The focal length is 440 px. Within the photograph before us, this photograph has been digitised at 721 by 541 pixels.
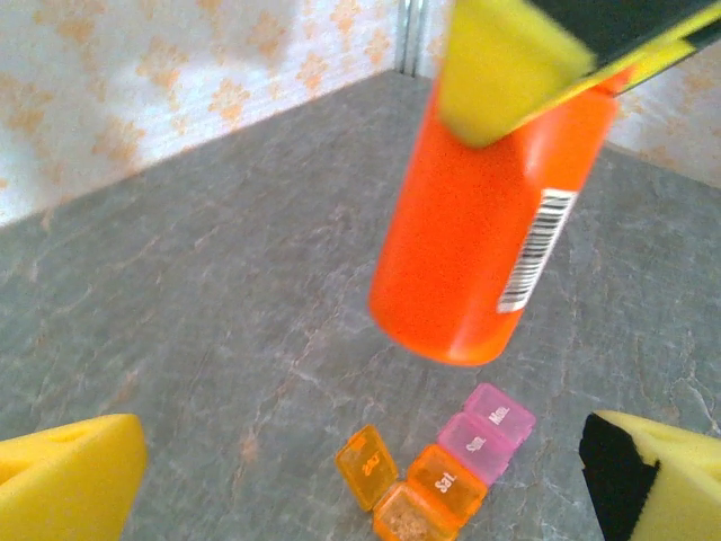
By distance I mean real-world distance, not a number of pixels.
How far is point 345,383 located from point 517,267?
20.7cm

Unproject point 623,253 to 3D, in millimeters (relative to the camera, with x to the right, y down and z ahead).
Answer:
(258, -18, 422)

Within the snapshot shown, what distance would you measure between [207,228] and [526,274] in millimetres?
358

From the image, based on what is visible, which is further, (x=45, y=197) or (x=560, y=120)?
(x=45, y=197)

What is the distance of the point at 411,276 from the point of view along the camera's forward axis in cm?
14.0

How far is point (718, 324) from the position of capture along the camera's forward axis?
0.36 meters

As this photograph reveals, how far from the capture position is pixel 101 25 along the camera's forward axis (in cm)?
41.4

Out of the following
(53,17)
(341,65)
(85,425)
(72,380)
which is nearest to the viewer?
(85,425)

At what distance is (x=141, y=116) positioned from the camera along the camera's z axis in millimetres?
480

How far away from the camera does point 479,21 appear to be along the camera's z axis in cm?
9.3

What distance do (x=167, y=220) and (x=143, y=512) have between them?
273 mm

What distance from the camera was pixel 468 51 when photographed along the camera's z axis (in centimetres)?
9.9

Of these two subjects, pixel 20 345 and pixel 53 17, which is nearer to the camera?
pixel 20 345

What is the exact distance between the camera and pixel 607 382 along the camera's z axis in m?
0.32

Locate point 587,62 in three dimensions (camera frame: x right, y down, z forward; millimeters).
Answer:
(45, -40, 84)

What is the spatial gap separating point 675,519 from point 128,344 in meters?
0.34

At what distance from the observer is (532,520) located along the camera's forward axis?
252mm

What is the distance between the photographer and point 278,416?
293mm

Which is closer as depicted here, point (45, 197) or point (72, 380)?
point (72, 380)

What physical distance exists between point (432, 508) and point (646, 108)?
22.94 inches

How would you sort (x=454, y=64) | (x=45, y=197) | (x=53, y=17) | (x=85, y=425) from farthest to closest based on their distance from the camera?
(x=45, y=197)
(x=53, y=17)
(x=454, y=64)
(x=85, y=425)

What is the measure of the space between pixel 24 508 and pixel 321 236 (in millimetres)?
372

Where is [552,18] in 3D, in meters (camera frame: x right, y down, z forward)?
(0.038, -0.049, 0.084)
